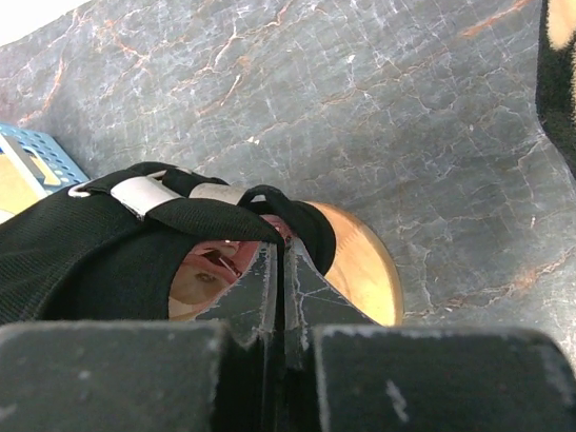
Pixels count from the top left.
Query: Work out which of point (x=325, y=80) and point (x=224, y=87) is closer to the camera.
Result: Point (x=325, y=80).
Query: Say which is more distant from the camera: point (x=568, y=276) or point (x=124, y=149).
Result: Point (x=124, y=149).
Query: Which is further into the scene, point (x=36, y=233) or point (x=318, y=32)?
Result: Point (x=318, y=32).
